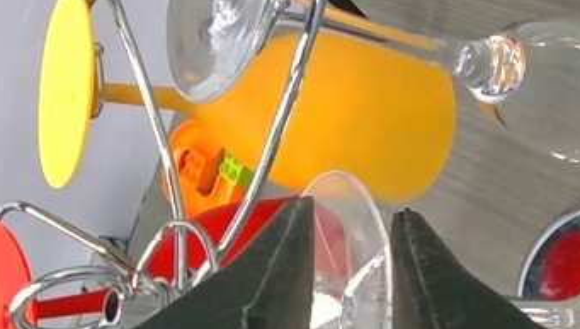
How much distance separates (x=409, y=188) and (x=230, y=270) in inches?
10.03

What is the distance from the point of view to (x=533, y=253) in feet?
1.604

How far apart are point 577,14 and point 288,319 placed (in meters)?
0.461

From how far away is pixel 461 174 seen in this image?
0.556 metres

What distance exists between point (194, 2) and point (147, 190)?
798 millimetres

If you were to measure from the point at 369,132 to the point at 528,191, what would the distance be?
230 millimetres

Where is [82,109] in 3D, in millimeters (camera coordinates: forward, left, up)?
(267, 72, 19)

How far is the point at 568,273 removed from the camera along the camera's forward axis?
466 mm

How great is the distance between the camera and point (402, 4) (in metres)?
0.632

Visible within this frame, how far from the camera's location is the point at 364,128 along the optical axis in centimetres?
32.3

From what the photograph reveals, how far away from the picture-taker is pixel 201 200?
2.581 ft

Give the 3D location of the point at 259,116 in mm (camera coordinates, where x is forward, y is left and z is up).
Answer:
(305, 12, 20)

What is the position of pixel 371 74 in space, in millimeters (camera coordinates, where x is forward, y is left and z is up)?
(323, -37, 40)

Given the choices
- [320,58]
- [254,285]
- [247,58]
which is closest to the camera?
[254,285]

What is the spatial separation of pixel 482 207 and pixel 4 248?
34.9 centimetres

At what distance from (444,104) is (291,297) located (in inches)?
9.86

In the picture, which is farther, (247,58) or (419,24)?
(419,24)

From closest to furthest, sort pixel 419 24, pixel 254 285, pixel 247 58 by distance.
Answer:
pixel 254 285
pixel 247 58
pixel 419 24

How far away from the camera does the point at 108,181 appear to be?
0.971 metres

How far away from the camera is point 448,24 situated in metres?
0.587

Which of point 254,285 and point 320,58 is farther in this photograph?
point 320,58

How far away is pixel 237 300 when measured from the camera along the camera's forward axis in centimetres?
9.4
